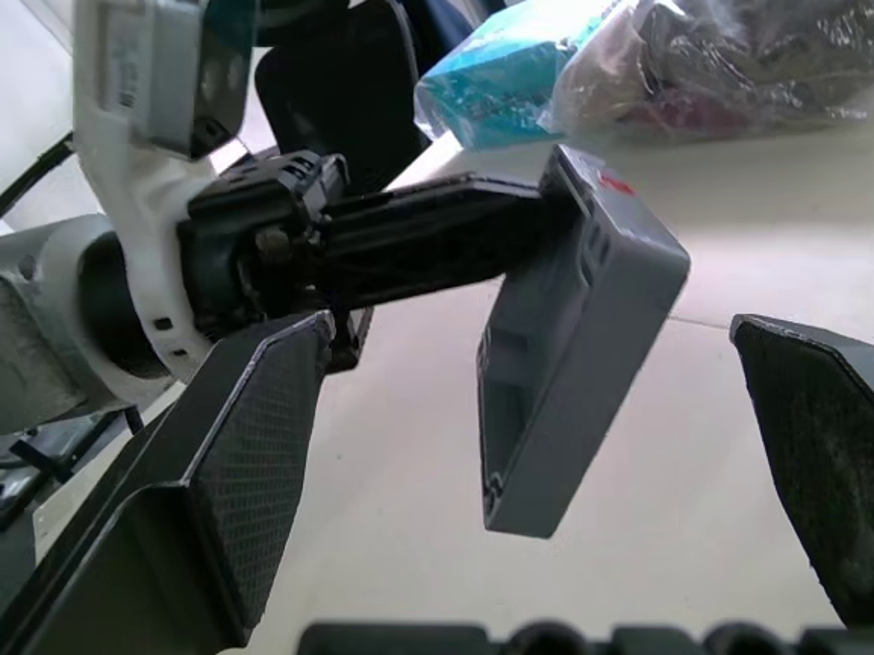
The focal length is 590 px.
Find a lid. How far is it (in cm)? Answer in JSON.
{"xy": [576, 329], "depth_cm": 10.3}
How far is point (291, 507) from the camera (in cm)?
8.3
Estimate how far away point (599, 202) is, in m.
0.114
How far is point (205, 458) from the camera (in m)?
0.062
